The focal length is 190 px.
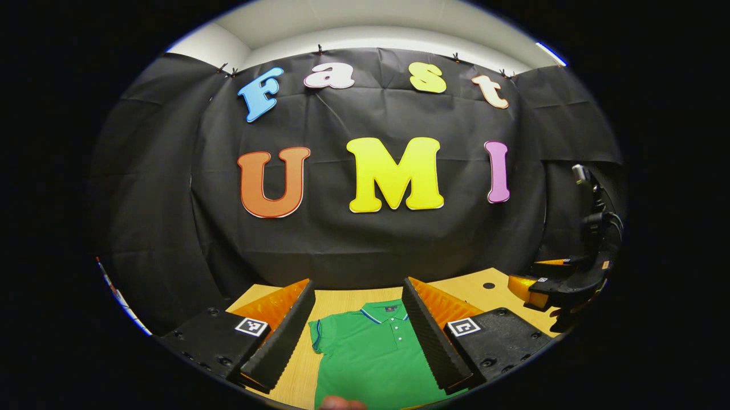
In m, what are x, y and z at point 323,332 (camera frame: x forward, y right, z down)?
(0.362, -0.106, 0.375)

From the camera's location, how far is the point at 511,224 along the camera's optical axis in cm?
63.6

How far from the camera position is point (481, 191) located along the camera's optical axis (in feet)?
1.955

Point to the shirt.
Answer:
(368, 359)

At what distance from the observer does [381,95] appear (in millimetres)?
619

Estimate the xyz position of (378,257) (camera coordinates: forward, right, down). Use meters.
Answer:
(0.623, 0.051, 0.203)

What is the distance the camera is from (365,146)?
610mm

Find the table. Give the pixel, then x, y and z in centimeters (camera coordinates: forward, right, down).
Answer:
(336,299), at (55.0, -9.4, 36.0)

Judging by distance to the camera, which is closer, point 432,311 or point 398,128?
point 432,311

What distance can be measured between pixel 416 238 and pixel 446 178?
0.273 metres

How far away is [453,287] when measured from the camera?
0.556 meters

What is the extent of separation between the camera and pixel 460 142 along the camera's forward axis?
0.611m

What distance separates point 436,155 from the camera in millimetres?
614

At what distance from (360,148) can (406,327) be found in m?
0.651

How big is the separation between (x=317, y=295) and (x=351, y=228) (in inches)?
12.13

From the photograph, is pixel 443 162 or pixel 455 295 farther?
pixel 443 162

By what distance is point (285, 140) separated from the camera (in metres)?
0.619

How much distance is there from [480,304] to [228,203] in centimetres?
98.5

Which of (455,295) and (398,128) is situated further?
(398,128)
